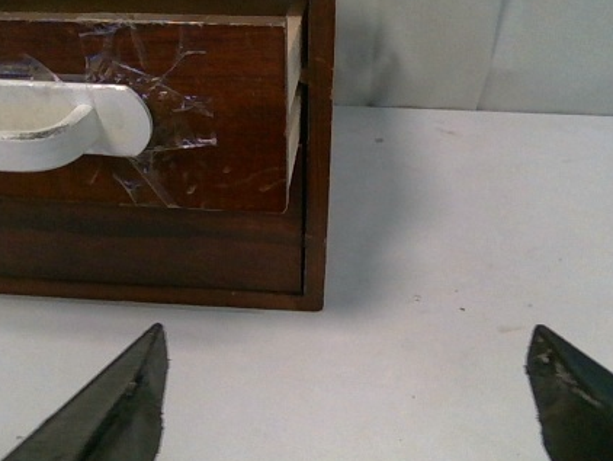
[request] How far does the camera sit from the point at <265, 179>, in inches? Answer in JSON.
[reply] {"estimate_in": 9.2}
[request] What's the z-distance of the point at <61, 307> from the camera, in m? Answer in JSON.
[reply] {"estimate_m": 0.365}
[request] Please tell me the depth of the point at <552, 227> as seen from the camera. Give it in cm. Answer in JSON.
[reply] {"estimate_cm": 45.6}
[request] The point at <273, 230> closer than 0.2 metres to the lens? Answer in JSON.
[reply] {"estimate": false}
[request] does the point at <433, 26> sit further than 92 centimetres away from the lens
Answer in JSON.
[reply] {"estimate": false}
